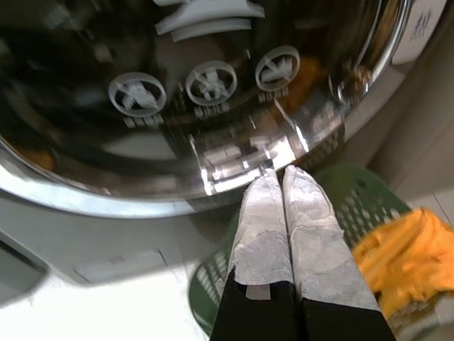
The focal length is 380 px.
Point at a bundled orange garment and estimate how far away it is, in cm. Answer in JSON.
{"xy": [415, 258], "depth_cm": 60.7}
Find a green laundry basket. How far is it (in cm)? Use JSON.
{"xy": [366, 204], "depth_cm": 70.2}
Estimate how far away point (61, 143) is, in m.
0.380
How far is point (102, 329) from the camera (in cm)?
78.7
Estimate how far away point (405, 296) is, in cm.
62.6
